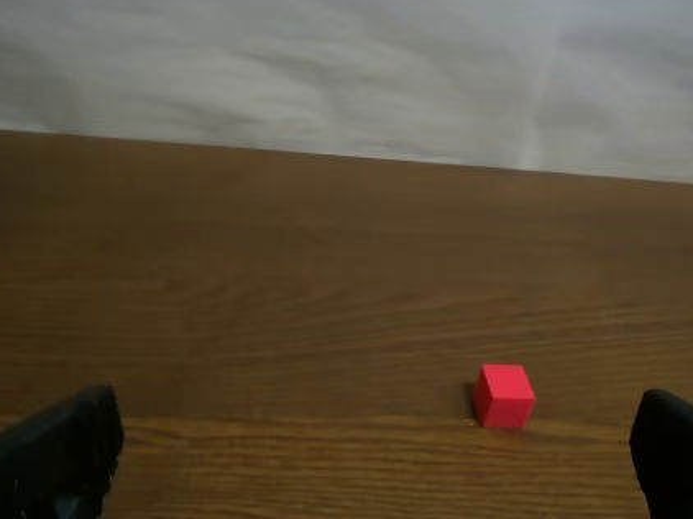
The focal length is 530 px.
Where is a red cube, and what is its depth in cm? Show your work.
Position in the image: (503, 398)
Endpoints: (504, 365), (504, 427)
Size in the image = 427 − 365 = 62 px
Actual size ≈ 3.6 cm
Distance from the camera = focal length × actual size / size in the image = 530 × 3.6 / 62 = 30.8 cm
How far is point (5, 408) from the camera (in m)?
0.288
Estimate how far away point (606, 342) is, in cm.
39.5
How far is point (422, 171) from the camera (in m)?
0.634
